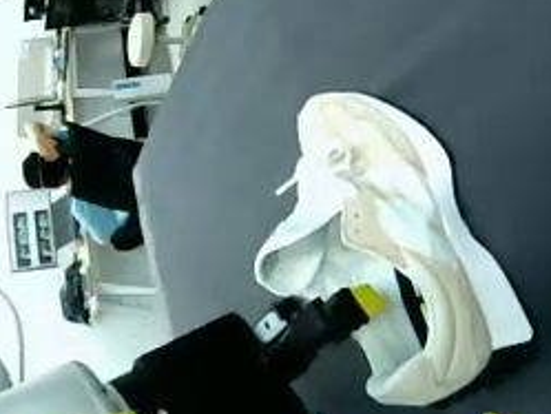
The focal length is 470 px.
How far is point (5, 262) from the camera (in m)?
2.793
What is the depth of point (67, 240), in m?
2.994
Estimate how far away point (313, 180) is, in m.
0.349
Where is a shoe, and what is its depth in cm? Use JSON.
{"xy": [375, 218], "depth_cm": 31.4}
